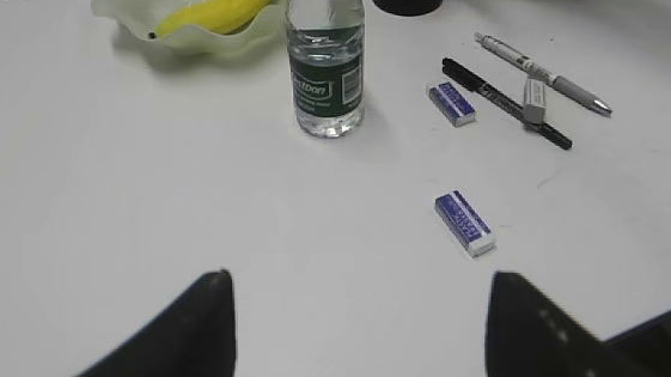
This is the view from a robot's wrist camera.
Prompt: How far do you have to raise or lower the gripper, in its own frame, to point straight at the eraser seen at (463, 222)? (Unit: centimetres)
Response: down by 12.1 cm

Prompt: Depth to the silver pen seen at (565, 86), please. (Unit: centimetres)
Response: 51.7 cm

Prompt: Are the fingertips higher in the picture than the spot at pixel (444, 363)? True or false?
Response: true

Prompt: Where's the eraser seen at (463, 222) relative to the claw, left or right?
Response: right

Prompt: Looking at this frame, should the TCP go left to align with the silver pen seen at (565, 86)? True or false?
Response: false

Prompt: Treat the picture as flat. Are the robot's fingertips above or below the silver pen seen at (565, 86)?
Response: below

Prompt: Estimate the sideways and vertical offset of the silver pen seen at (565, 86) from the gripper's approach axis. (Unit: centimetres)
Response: right by 18.7 cm and down by 5.6 cm

